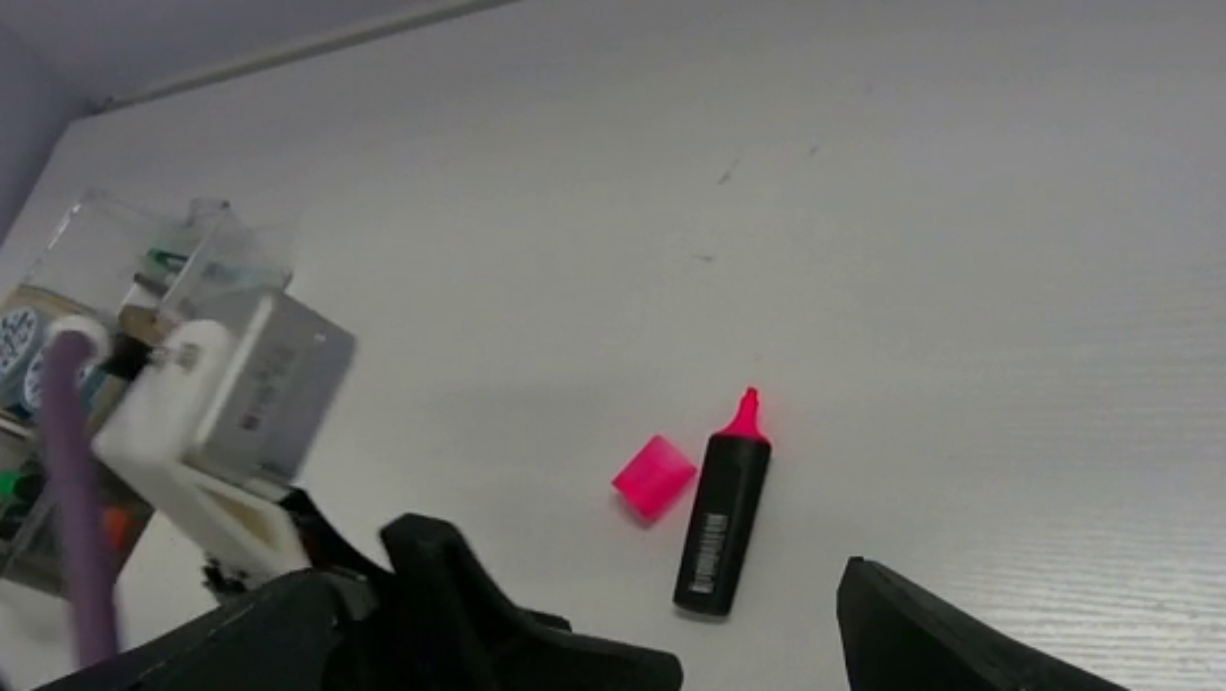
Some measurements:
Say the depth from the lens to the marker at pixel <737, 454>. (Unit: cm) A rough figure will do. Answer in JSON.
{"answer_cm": 37}

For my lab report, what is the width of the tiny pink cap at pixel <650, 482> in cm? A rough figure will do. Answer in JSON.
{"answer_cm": 3}

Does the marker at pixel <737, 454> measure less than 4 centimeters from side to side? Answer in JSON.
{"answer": true}

